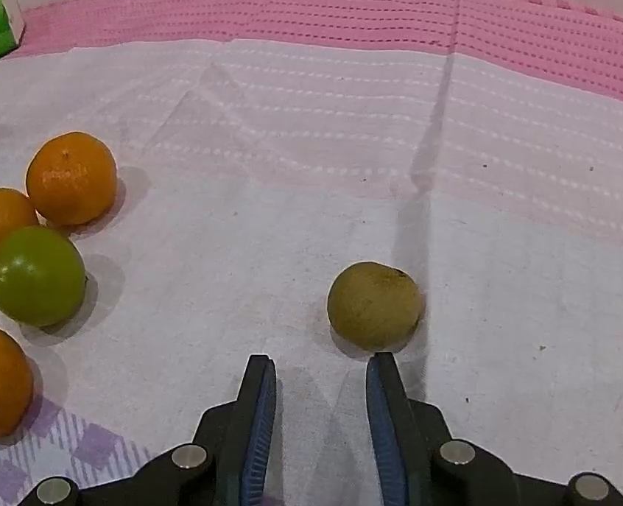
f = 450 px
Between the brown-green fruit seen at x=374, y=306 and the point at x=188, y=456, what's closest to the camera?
the point at x=188, y=456

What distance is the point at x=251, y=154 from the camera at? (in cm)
20cm

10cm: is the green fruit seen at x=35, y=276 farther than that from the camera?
yep

